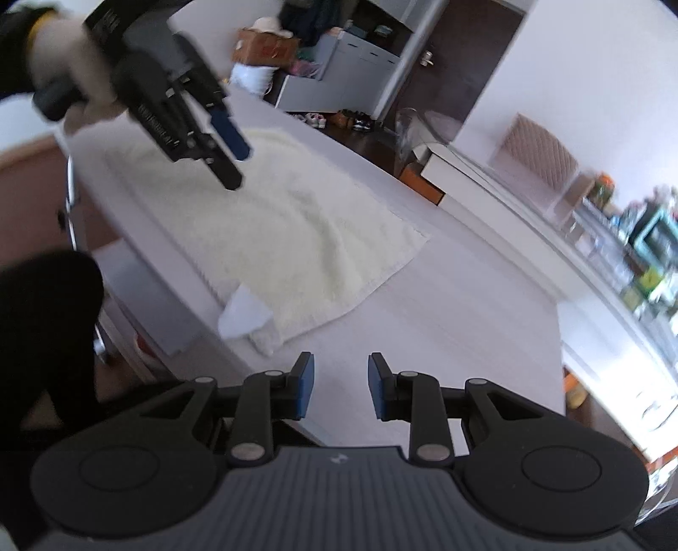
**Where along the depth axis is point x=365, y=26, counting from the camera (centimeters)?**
228.3 cm or so.

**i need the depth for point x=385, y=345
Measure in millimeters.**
Estimated at 217 mm.

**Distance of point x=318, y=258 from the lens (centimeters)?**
Depth: 25.3 cm.

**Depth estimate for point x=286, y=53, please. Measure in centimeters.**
Point x=286, y=53 sits about 171.9 cm away.

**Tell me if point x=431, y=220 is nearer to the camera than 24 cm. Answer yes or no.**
No

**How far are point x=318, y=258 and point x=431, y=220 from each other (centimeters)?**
Looks like 22.4 cm.

